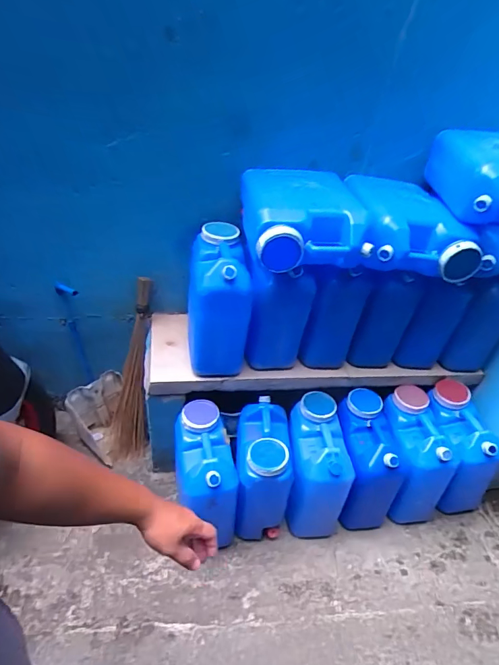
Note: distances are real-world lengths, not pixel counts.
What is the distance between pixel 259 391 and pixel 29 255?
0.900 m

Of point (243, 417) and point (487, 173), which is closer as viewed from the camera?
point (487, 173)

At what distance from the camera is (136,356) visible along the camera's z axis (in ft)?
5.265

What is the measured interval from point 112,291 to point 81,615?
102.1 centimetres

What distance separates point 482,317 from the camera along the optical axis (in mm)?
1423

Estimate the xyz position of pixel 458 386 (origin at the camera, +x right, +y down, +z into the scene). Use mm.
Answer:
(776, 199, 1512)

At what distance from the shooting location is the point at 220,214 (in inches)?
55.60

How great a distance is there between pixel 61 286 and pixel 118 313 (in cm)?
22.0

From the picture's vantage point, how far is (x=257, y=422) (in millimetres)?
1401

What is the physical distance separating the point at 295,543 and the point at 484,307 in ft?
3.430

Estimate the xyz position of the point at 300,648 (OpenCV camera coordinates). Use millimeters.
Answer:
(148, 915, 1183)

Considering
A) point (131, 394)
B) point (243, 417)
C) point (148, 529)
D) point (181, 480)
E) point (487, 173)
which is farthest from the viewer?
point (131, 394)

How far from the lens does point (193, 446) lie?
1.308 metres

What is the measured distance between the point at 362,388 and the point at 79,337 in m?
1.101

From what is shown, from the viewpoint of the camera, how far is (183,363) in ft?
4.728

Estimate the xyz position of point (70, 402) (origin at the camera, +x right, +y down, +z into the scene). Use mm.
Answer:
(-727, 286, 1657)

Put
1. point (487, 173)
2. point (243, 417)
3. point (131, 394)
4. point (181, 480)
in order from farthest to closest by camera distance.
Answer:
1. point (131, 394)
2. point (243, 417)
3. point (181, 480)
4. point (487, 173)

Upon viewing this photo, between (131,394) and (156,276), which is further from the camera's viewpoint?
(131,394)

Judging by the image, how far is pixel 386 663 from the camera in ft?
3.830

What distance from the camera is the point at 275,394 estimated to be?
1.455m

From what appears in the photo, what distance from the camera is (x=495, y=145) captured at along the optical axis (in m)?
1.199

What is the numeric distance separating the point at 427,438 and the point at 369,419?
20.3cm

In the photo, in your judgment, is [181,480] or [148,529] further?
[181,480]
